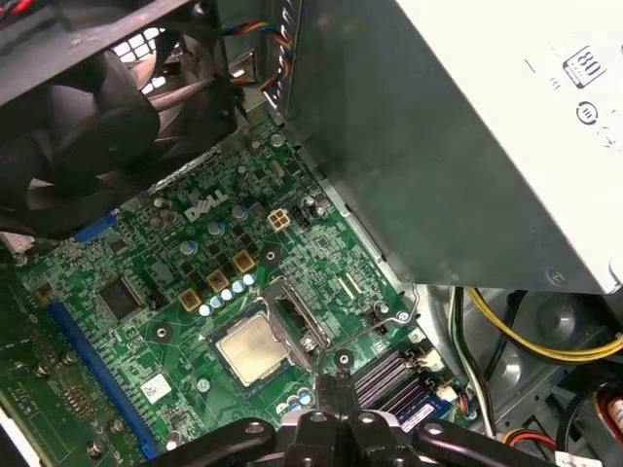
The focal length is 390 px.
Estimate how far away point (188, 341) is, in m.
0.22
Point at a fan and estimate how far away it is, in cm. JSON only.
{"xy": [85, 141], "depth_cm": 11.7}
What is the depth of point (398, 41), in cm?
10.8
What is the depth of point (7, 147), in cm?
11.1
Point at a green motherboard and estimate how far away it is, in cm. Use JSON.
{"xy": [165, 292], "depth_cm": 22.0}
